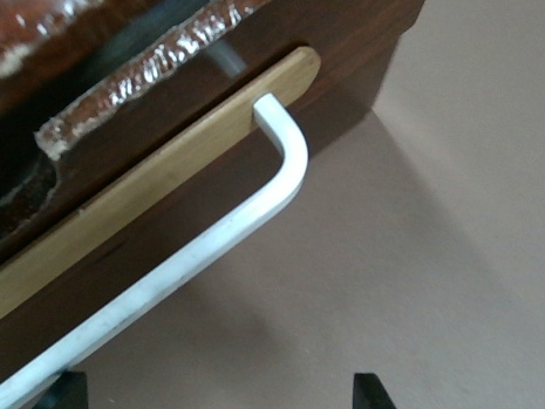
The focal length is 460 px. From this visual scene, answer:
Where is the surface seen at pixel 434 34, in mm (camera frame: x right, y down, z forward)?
(112, -118, 326)

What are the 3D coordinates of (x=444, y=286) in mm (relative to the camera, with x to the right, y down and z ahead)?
(105, 50, 281)

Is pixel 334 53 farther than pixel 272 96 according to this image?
Yes

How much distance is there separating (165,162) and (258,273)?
0.15m

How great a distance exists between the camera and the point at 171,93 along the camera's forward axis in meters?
0.13

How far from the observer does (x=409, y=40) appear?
0.33 m

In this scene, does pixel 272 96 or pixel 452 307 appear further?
pixel 452 307

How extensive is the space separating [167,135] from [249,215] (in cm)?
3.8

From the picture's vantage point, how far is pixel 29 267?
0.485 feet

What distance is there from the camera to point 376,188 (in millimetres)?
299

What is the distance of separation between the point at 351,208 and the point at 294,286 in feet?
0.20

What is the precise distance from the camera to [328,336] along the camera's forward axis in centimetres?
27.5

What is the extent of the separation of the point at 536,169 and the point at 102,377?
30.4cm

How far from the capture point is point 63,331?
0.758ft

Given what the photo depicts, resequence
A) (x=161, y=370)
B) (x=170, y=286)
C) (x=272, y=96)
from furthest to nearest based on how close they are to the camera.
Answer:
(x=161, y=370) → (x=272, y=96) → (x=170, y=286)

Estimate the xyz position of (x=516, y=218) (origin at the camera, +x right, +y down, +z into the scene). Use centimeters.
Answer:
(15.2, 0.9, 29.1)

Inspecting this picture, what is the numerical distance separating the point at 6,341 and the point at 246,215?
0.14 m

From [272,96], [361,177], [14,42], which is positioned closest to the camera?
[14,42]

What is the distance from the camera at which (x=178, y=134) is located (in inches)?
6.01

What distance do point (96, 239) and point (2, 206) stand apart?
4.6cm

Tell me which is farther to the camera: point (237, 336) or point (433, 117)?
point (433, 117)

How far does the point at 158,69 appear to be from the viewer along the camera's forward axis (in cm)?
12.0

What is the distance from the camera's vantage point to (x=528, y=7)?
32.8 cm
